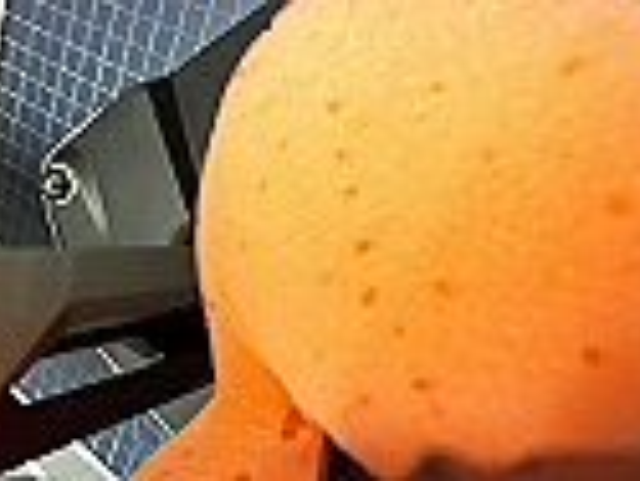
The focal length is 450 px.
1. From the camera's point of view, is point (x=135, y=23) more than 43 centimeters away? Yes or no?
yes
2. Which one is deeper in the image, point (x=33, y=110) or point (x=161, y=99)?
point (x=33, y=110)
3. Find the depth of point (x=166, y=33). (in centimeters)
79.5 centimeters
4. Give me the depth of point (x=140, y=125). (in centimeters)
51.7 centimeters
